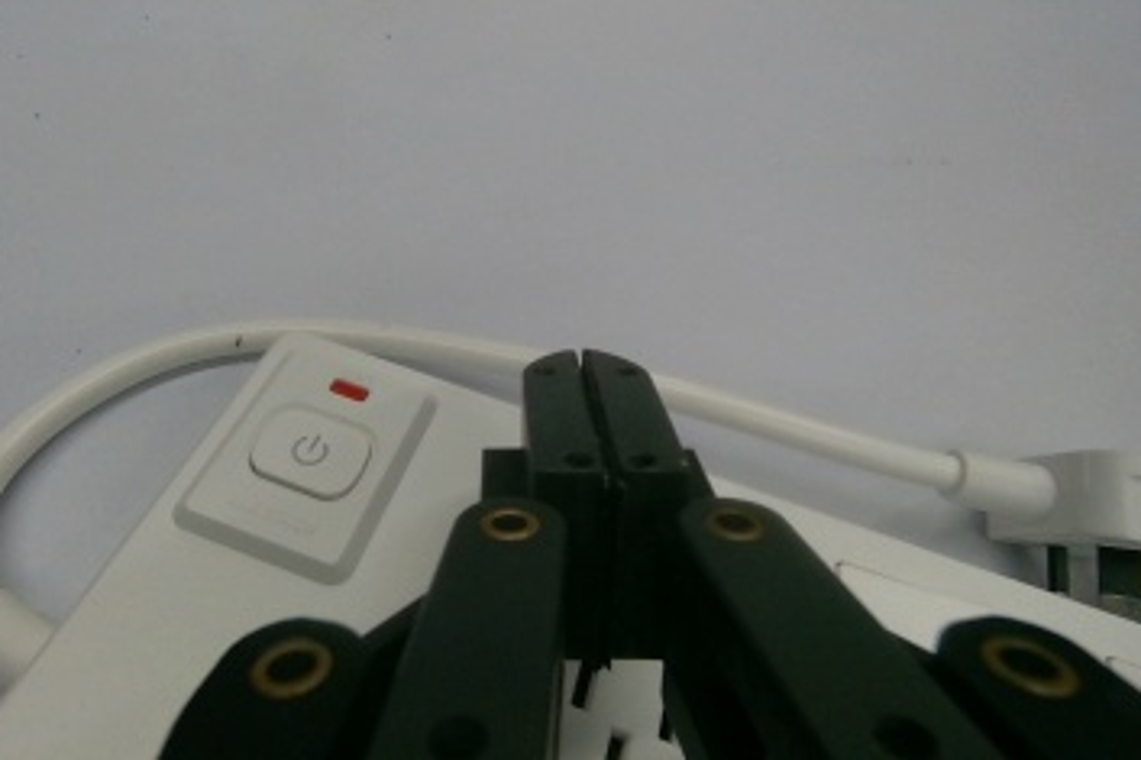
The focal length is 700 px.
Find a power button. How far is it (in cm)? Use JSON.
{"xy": [308, 454], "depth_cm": 11.3}
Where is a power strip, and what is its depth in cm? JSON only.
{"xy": [295, 525], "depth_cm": 10.6}
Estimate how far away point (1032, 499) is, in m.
0.133
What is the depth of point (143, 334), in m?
0.158
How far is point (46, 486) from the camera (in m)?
0.132
